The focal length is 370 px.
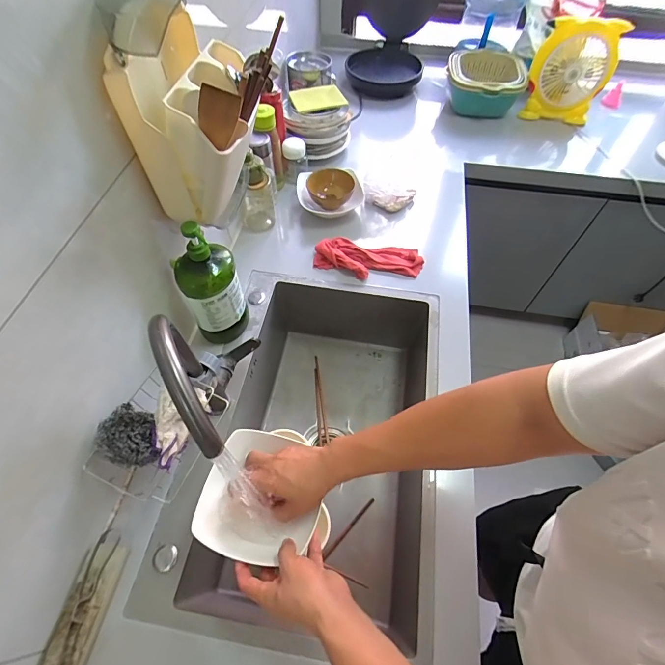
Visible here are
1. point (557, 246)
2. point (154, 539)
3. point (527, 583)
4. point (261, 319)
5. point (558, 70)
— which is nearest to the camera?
point (527, 583)

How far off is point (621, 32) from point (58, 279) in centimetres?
175.6

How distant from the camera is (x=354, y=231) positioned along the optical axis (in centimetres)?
102.9

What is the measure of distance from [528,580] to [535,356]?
1.461 metres

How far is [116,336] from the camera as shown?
55.5 centimetres

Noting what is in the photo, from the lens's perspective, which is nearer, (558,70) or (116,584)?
(116,584)

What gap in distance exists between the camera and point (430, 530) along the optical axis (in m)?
0.626

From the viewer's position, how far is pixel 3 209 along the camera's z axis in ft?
1.184

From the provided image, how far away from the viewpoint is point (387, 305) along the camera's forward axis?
891 millimetres

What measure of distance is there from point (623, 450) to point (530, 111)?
1.377 m

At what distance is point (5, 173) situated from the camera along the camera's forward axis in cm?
35.9

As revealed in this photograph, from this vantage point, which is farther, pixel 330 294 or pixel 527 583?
pixel 330 294

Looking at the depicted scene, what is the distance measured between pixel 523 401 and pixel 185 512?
552mm

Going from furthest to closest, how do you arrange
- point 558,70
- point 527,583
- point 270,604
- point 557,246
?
point 557,246
point 558,70
point 527,583
point 270,604

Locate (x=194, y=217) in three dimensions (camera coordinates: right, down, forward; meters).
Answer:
(-0.230, -0.191, 0.619)

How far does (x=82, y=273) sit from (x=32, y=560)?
366 mm

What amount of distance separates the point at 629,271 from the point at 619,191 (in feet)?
1.172

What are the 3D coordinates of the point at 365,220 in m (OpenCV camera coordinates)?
(0.092, -0.316, 1.045)

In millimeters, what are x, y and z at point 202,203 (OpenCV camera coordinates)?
(-208, -207, 594)

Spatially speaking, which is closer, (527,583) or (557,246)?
(527,583)

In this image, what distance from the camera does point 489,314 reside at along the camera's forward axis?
1.800 metres

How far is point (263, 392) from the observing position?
98.3 cm

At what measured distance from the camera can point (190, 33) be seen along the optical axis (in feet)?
1.793
